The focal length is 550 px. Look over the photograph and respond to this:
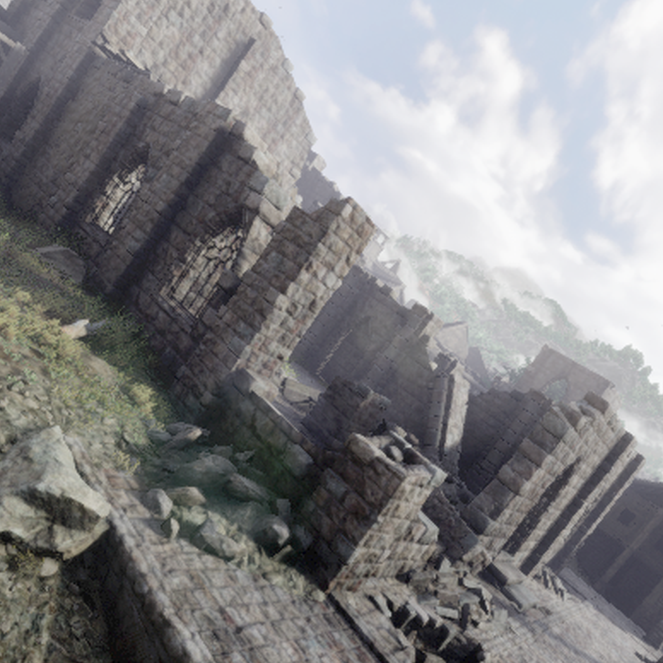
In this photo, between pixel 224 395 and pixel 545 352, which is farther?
pixel 545 352

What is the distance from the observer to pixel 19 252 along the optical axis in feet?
44.3

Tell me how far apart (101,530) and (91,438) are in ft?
7.36

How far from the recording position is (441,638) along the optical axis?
10.8 meters

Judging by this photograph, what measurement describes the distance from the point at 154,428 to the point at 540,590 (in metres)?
16.5

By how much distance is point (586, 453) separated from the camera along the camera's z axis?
1761cm

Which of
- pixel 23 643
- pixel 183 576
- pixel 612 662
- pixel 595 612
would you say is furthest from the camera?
pixel 595 612

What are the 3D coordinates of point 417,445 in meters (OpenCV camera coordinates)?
(3.79, 5.02, 23.47)

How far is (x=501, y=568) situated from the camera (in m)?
16.5

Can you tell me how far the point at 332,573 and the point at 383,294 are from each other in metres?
20.4

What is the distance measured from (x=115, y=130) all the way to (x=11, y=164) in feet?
20.6

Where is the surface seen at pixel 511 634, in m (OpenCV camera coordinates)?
(4.40, 7.40, 12.74)

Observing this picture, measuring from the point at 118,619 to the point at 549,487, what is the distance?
13725 millimetres

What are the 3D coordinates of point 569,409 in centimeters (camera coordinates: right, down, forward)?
(671, 222, 1509)

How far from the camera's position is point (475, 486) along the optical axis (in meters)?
26.6

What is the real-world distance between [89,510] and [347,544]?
13.9 feet

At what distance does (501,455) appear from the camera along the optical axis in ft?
87.9

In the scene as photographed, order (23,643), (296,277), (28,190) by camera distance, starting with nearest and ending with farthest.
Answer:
(23,643)
(296,277)
(28,190)

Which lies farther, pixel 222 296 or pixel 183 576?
pixel 222 296

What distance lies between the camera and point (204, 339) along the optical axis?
1253 cm

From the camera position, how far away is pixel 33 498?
6.36 meters

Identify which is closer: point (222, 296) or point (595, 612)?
point (222, 296)

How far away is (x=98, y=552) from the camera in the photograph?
6.85m
